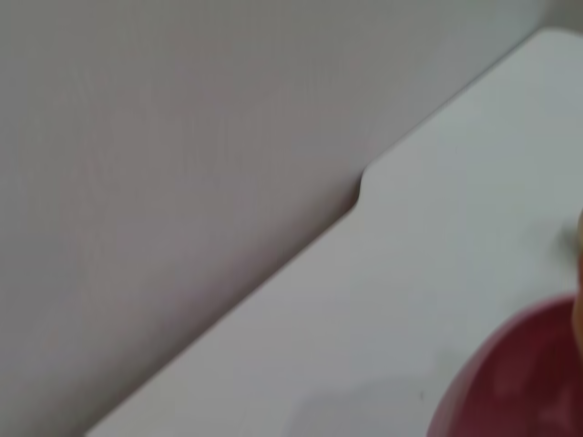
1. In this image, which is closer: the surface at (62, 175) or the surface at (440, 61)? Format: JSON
{"value": "surface at (62, 175)"}
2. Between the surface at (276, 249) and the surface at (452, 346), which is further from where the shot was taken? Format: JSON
{"value": "surface at (276, 249)"}
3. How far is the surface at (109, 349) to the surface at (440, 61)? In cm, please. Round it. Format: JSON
{"value_cm": 38}
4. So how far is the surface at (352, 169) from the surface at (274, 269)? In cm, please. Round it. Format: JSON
{"value_cm": 11}
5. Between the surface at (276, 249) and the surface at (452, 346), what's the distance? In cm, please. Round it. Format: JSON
{"value_cm": 15}
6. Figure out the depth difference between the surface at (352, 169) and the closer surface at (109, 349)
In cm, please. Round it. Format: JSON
{"value_cm": 13}
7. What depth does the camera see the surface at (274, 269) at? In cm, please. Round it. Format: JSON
{"value_cm": 46}
